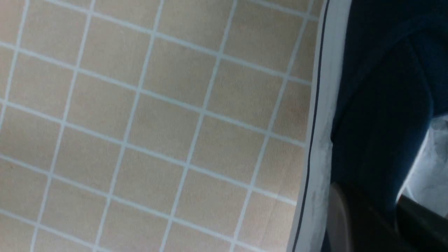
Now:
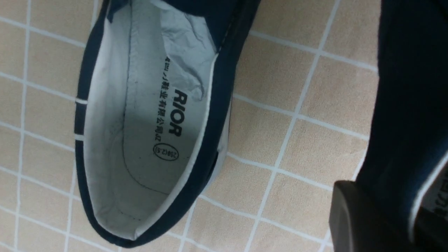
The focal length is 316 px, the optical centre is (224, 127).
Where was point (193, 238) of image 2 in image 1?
out of view
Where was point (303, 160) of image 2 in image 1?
hidden
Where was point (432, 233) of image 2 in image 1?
on the gripper
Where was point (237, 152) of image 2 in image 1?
hidden
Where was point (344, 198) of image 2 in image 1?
on the gripper
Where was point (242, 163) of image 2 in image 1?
hidden
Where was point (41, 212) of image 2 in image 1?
out of view
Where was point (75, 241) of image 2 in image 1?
out of view
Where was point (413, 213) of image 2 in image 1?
on the gripper
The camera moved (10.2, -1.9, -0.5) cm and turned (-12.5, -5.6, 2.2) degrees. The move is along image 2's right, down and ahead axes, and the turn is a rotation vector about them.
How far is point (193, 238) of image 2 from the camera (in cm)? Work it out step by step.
Same point in image 1: out of view, so can't triangulate
Depth ≈ 24.6 cm
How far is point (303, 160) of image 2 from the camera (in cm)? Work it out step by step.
Same point in image 1: hidden, so can't triangulate
Depth ≈ 20.9 cm
